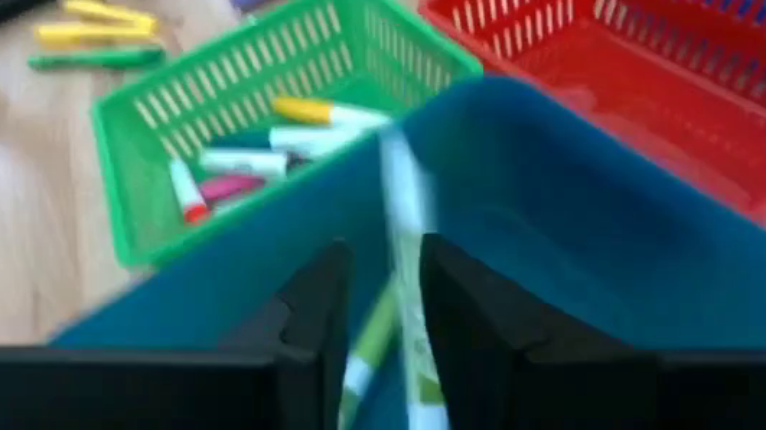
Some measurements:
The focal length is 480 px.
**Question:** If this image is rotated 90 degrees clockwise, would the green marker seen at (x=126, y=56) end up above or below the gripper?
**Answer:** Above

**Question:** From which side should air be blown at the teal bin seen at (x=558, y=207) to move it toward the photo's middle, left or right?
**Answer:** Right

